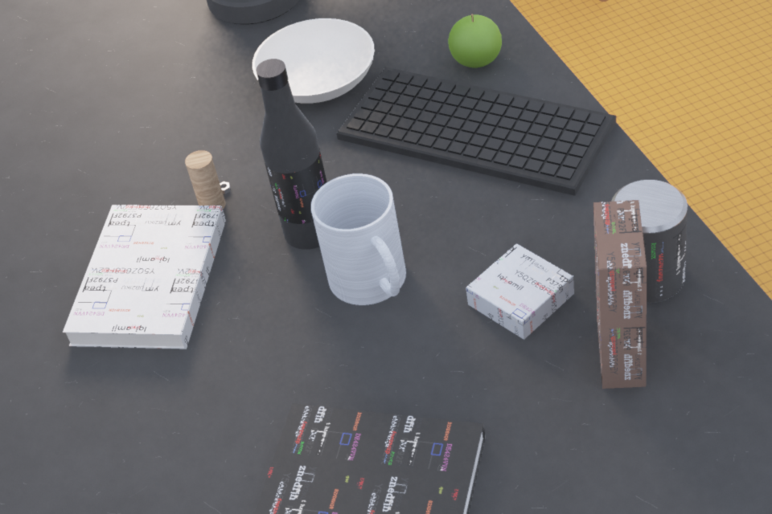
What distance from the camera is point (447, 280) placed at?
1.452 m

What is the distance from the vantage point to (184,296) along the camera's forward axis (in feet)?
4.772

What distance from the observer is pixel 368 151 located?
1612 millimetres

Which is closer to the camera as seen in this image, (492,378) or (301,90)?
(492,378)

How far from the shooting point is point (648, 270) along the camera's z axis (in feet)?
4.441

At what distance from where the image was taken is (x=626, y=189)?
4.444 ft

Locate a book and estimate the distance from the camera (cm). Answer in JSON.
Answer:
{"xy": [146, 277], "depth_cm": 148.2}

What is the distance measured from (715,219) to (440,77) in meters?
1.076

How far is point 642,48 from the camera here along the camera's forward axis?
9.775ft

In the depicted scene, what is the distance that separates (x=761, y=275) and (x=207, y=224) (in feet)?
4.278

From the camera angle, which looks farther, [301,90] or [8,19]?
[8,19]

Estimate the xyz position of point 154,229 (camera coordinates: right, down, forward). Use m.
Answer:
(-0.259, -0.031, 1.534)

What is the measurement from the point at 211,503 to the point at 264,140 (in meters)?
0.377

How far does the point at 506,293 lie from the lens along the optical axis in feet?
4.564

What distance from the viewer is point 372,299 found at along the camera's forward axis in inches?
56.61

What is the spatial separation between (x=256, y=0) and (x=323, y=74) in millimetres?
161

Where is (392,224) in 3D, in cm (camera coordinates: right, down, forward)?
(0.6, -3.3, 139.3)

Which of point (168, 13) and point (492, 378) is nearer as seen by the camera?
point (492, 378)

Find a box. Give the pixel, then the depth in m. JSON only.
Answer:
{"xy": [520, 291], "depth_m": 1.391}
